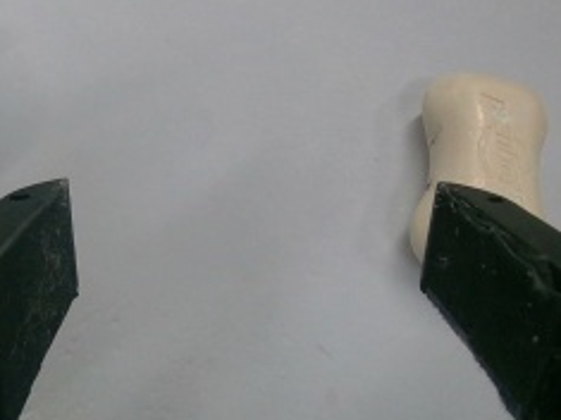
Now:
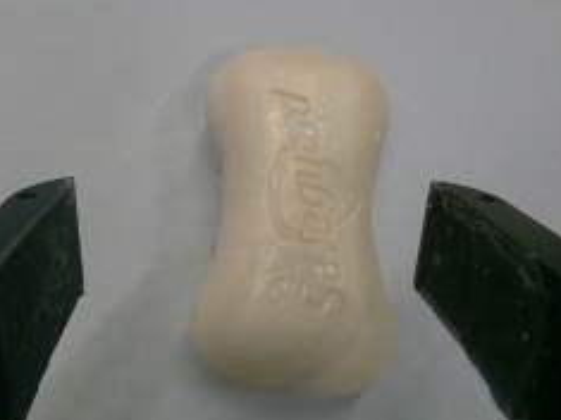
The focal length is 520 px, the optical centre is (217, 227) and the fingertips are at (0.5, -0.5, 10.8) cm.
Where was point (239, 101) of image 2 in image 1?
[456, 96]
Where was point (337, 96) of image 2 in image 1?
[522, 103]
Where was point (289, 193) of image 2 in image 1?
[491, 152]
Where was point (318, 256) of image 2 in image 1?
[511, 191]
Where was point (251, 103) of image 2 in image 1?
[466, 98]
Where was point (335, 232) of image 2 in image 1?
[520, 180]
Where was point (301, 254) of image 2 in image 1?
[500, 187]
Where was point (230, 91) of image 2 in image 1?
[449, 91]
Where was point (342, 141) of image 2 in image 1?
[524, 129]
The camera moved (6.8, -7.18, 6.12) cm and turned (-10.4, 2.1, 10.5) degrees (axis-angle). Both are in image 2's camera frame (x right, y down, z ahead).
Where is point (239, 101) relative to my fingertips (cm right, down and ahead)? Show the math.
Same point in image 1: (456, 96)
Lens distortion: small
With the camera's turn undone = (456, 96) rotated by (10.4, -2.1, -10.5) degrees = (412, -50)
Shift in x = 412 - 239 = 173 px
Pixels from centre = 412 - 217 = 195 px
Depth = (focal length * move right - pixels from centre * move ahead) / shift = (520 * 6.8 - 195 * 6.12) / 173 = (3536 - 1193.4) / 173 = 2342.6 / 173 = 13.5 cm
Right of the camera = (x - centre x) * depth / focal length = (239 - 217) * 13.5 / 520 = 0.6 cm
Down from the camera = (y - centre y) * depth / focal length = (101 - 227) * 13.5 / 520 = -3.3 cm
From the fingertips = (right, down, depth) - fingertips = (0.6, -3.3, 13.5) - (0.5, -0.5, 10.8) = (0.1, -2.8, 2.7) cm
If I closed now, would that point be between the fingertips? no
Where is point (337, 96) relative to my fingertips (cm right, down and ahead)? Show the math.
Same point in image 1: (522, 103)
Lens distortion: small
With the camera's turn undone = (522, 103) rotated by (10.4, -2.1, -10.5) degrees = (480, -55)
Shift in y = -55 - 96 = -151 px
Pixels from centre = -55 - 227 = -282 px
Depth = (focal length * move down - pixels from centre * move ahead) / shift = (520 * (-7.18) - (-282) * 6.12) / (-151) = (-3733.6 - (-1725.84)) / (-151) = -2007.76 / (-151) = 13.3 cm
Right of the camera = (x - centre x) * depth / focal length = (337 - 217) * 13.3 / 520 = 3.1 cm
Down from the camera = (y - centre y) * depth / focal length = (96 - 227) * 13.3 / 520 = -3.4 cm
From the fingertips = (right, down, depth) - fingertips = (3.1, -3.4, 13.3) - (0.5, -0.5, 10.8) = (2.6, -2.9, 2.5) cm
If I closed now, would that point be between the fingertips? no
